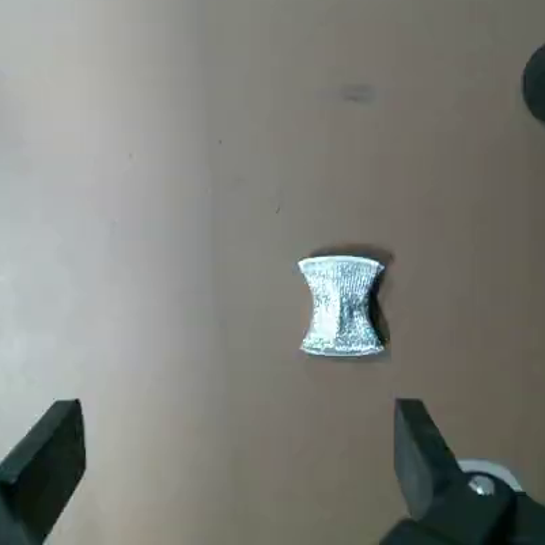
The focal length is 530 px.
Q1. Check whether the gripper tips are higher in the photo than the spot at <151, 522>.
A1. Yes.

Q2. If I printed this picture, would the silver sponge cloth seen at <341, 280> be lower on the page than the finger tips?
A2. No.

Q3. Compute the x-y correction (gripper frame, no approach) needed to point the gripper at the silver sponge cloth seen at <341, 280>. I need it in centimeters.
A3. Move 8.5 centimeters right and 6.2 centimeters down.

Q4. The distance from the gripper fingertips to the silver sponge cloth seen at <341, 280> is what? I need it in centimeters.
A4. Something like 44.3 centimeters.

